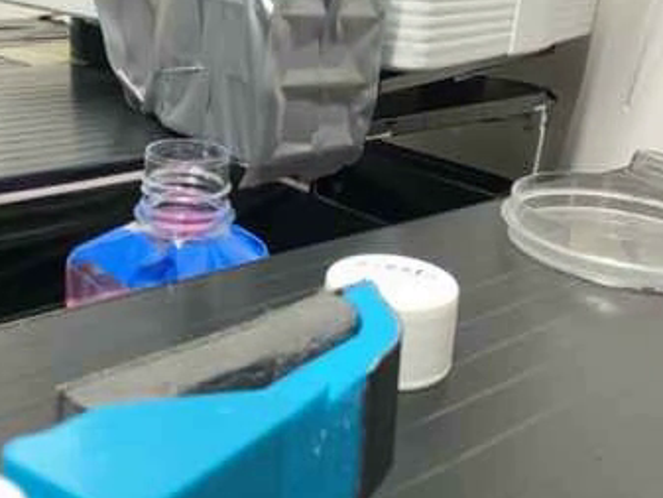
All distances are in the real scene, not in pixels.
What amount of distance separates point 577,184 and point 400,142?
0.405 metres

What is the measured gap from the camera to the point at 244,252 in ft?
1.092

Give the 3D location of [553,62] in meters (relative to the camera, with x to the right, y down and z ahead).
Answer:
(0.197, -0.167, 0.773)

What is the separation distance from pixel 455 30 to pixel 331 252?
0.226 m

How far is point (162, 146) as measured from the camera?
34.1cm

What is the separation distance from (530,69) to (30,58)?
1.433 feet

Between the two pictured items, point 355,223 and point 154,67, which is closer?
point 154,67

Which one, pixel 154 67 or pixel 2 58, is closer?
pixel 154 67

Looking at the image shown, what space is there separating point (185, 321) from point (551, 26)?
457 millimetres

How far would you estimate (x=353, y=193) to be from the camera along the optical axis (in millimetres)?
849

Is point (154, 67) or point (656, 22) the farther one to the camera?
point (656, 22)

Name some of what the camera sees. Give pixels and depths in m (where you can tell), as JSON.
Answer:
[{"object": "white cap", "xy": [400, 311]}, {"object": "dish", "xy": [626, 229], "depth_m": 0.379}]

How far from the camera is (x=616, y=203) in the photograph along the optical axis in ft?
1.309

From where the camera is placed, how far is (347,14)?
0.438 metres

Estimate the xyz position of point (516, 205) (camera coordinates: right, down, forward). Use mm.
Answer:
(79, -19, 374)

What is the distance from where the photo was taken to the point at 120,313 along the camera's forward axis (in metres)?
0.267

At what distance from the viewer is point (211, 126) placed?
0.448 meters

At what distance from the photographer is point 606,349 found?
27.9cm
